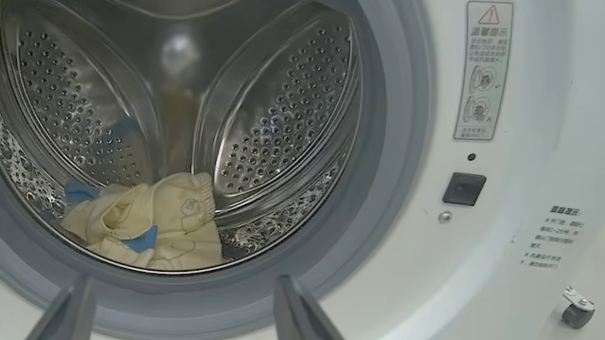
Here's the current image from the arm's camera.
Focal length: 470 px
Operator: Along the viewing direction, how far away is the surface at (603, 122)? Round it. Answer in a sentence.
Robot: In camera coordinates, the surface at (603, 122) has a depth of 32 cm.
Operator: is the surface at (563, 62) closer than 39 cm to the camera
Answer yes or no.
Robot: Yes.
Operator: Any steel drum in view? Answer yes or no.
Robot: Yes.
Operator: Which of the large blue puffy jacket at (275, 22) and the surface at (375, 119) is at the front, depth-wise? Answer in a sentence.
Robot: I don't see a large blue puffy jacket.
